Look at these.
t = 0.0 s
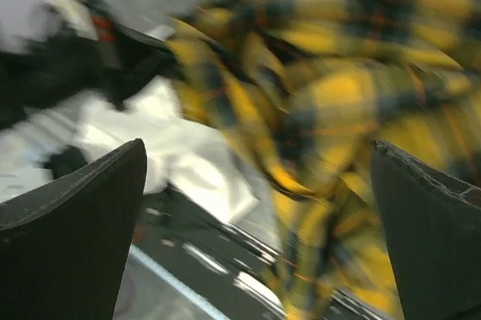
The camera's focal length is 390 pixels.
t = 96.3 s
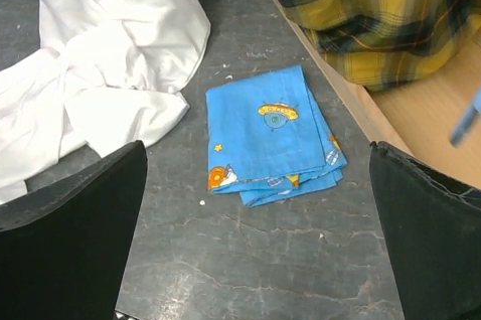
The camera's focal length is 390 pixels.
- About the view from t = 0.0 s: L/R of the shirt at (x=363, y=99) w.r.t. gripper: right
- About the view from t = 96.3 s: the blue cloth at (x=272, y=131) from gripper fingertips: 39 cm
